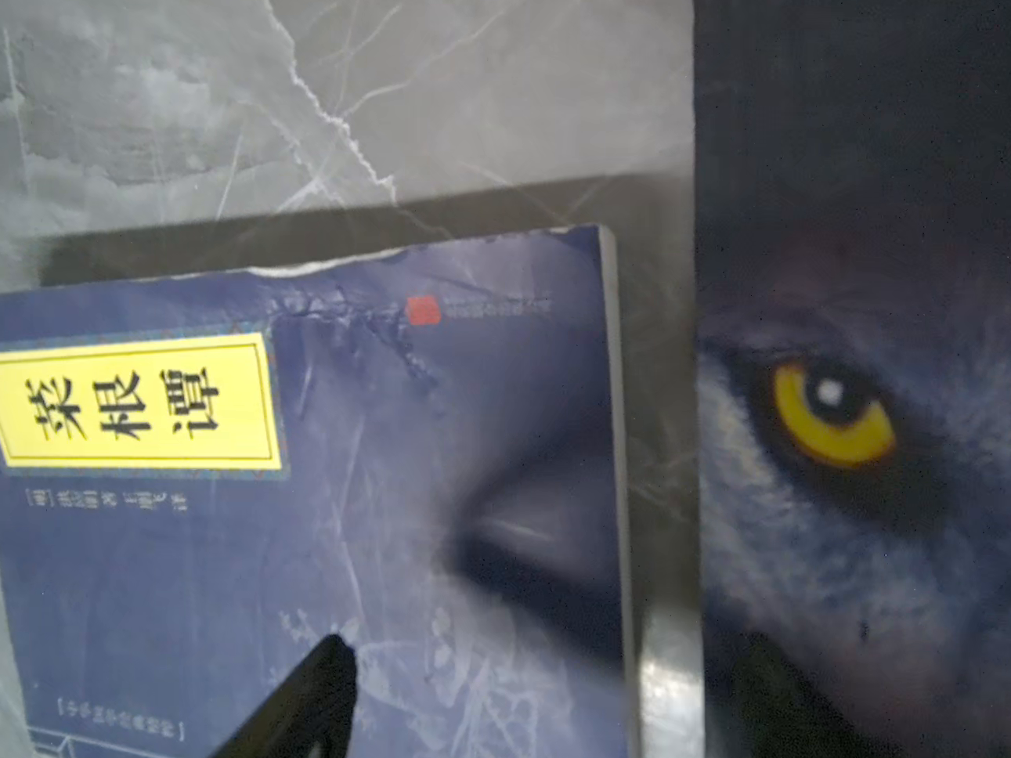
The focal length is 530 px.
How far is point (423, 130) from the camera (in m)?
0.125
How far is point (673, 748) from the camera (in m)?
0.115
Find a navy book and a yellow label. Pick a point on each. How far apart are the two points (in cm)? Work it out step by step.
Navy book: at (241, 445), depth ≈ 12.7 cm
Yellow label: at (163, 402), depth ≈ 13.0 cm
Difference across the image ≈ 2.3 cm
Depth difference = 13.0 - 12.7 = 0.3 cm
Distance = √(difference across the image² + depth difference²) = √(2.3² + 0.3²) = 2.3 cm
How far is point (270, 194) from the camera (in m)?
0.138
